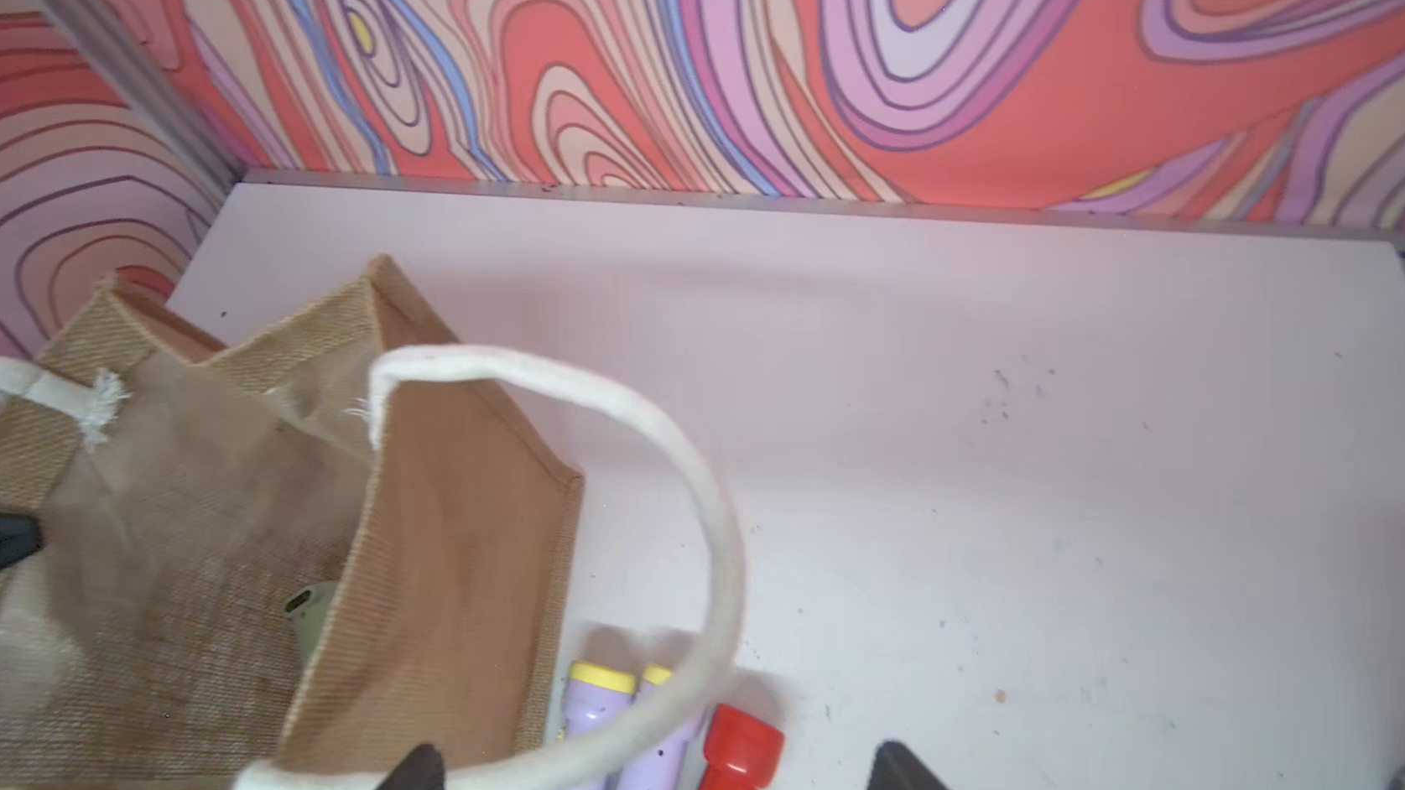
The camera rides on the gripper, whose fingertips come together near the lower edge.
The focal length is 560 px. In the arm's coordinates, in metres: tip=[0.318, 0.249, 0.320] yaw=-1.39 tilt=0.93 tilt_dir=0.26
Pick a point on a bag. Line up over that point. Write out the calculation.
Bag: at (121, 656)
Going straight down, the gripper lands at: (712, 761)
Offset right in the image ~ -0.285 m
Offset up in the image ~ 0.041 m
Image right, in the arm's axes = (cos(yaw), sin(yaw)) = (cos(-1.39), sin(-1.39)) = (0.180, -0.984)
Image up, in the arm's axes = (-sin(yaw), cos(yaw)) = (0.984, 0.180)
Move = offset right * image right + offset up * image up = -0.285 * (0.180, -0.984) + 0.041 * (0.984, 0.180) = (-0.011, 0.288) m
Target = tip + move = (0.318, 0.249) + (-0.011, 0.288) = (0.307, 0.537) m
Length of the move = sqrt((-0.011)**2 + 0.288**2) = 0.288 m
Lined up already (within 0.02 m)? 0.288 >= 0.02, so no
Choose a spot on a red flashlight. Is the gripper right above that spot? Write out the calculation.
Red flashlight: at (741, 743)
Going straight down, the gripper lands at: (712, 761)
Offset right in the image ~ 0.018 m
Offset up in the image ~ 0.009 m
Image right, in the arm's axes = (cos(yaw), sin(yaw)) = (cos(-1.39), sin(-1.39)) = (0.180, -0.984)
Image up, in the arm's axes = (-sin(yaw), cos(yaw)) = (0.984, 0.180)
Move = offset right * image right + offset up * image up = 0.018 * (0.180, -0.984) + 0.009 * (0.984, 0.180) = (0.012, -0.016) m
Target = tip + move = (0.318, 0.249) + (0.012, -0.016) = (0.330, 0.233) m
Length of the move = sqrt(0.012**2 + (-0.016)**2) = 0.02000 m
Lined up (within 0.02 m)? 0.02000 >= 0.02, so no
